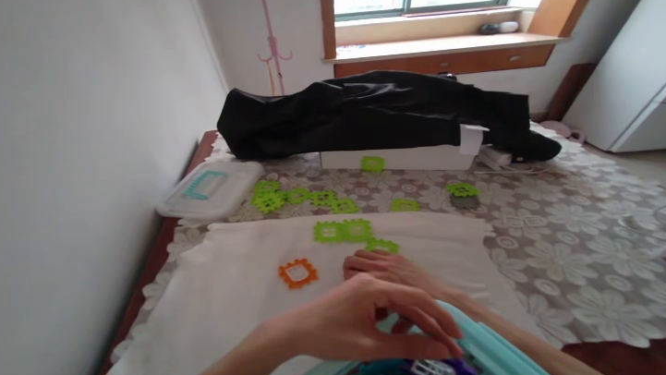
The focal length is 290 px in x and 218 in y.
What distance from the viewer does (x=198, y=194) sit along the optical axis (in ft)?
2.12

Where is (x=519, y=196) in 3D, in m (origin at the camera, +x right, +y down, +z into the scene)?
(0.375, 0.023, 0.620)

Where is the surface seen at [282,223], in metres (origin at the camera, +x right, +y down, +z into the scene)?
(-0.096, 0.087, 0.543)

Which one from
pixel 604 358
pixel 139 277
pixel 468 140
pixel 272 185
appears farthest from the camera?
pixel 272 185

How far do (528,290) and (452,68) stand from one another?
2016 mm

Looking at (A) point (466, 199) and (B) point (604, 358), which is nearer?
(B) point (604, 358)

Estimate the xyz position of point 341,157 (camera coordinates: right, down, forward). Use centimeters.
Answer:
(1.7, -9.7, 69.8)

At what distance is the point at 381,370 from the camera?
0.983 ft

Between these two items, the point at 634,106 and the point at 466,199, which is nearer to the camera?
the point at 466,199

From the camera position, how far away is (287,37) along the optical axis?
1419mm

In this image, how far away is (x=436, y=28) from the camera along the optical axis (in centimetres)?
199.9

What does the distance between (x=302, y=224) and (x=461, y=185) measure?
1.190ft

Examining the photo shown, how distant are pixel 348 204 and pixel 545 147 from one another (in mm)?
502

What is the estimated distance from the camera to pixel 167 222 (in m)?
0.59

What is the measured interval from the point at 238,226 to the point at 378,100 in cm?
43.0

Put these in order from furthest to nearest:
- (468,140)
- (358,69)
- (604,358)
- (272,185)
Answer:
1. (358,69)
2. (272,185)
3. (468,140)
4. (604,358)

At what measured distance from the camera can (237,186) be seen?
67.2cm

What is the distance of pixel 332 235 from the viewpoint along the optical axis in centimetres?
53.0

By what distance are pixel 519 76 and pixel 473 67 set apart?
300 mm

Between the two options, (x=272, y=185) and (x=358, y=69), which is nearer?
(x=272, y=185)

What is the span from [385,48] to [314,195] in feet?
6.33

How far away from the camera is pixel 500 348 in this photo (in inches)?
11.26

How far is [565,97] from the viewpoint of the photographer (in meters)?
2.37
